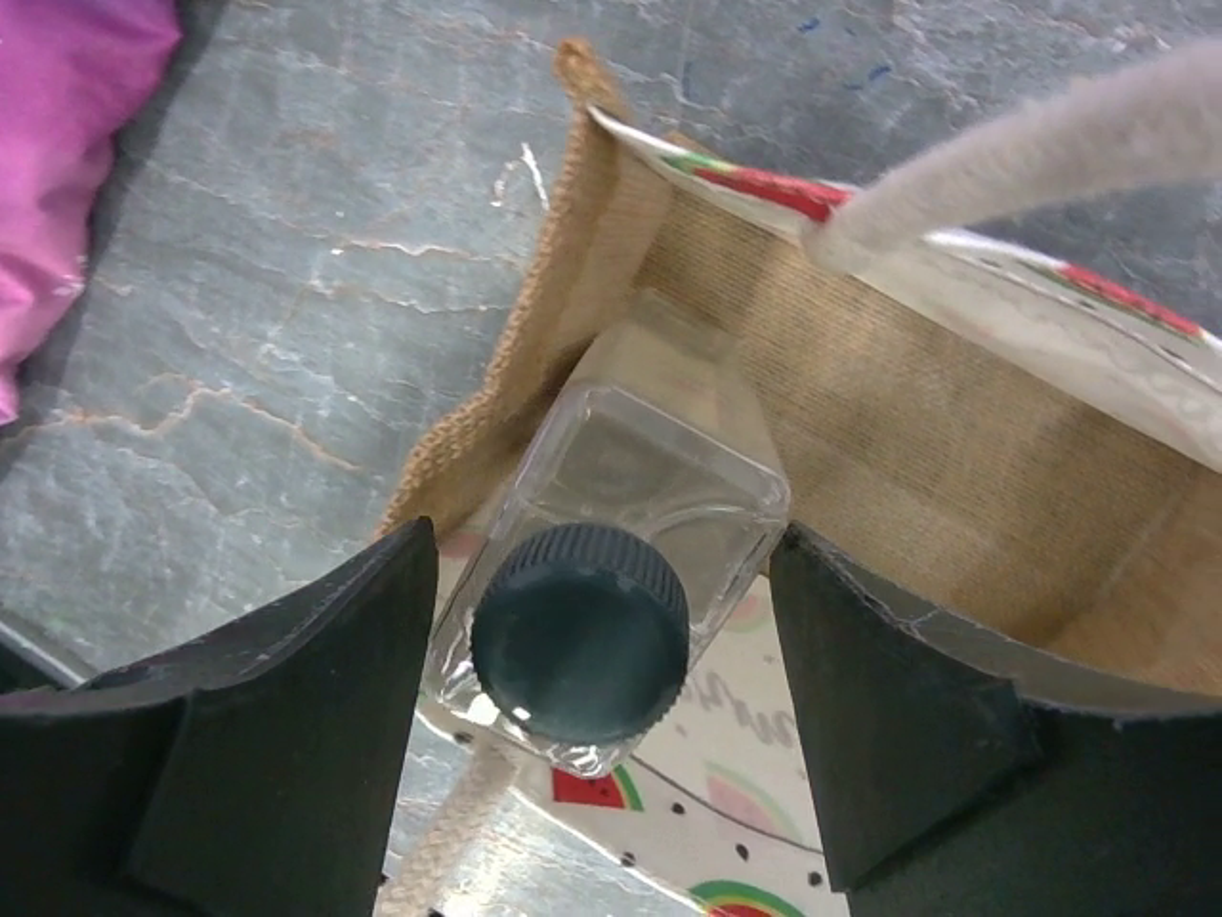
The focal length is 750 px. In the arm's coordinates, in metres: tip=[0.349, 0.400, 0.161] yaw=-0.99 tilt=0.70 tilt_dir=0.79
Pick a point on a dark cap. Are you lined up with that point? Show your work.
Dark cap: pixel (579, 629)
Going straight down, the gripper lands at: (601, 545)
Offset right in the image: about 0.004 m
Offset up in the image: about -0.001 m
Image right, in the arm's axes = (cos(yaw), sin(yaw)) = (cos(-0.99), sin(-0.99)) = (0.549, -0.836)
Image up, in the arm's axes = (-sin(yaw), cos(yaw)) = (0.836, 0.549)
Move = offset right * image right + offset up * image up = 0.004 * (0.549, -0.836) + (-0.001) * (0.836, 0.549) = (0.001, -0.004) m
Target = tip + move = (0.349, 0.400) + (0.001, -0.004) = (0.350, 0.396) m
Length of the move = sqrt(0.001^2 + (-0.004)^2) = 0.004 m
Lined up (within 0.02 m)? 0.004 < 0.02, so yes
